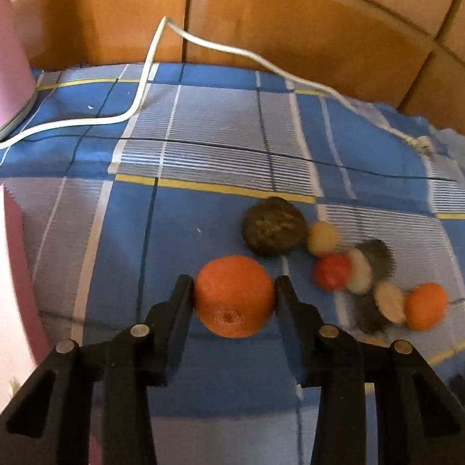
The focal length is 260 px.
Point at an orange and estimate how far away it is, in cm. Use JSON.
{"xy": [233, 297], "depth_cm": 9.5}
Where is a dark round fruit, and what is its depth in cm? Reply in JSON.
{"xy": [275, 226], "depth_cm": 16.1}
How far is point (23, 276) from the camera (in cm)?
11.3
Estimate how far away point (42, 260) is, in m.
0.133
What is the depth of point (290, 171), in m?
0.220
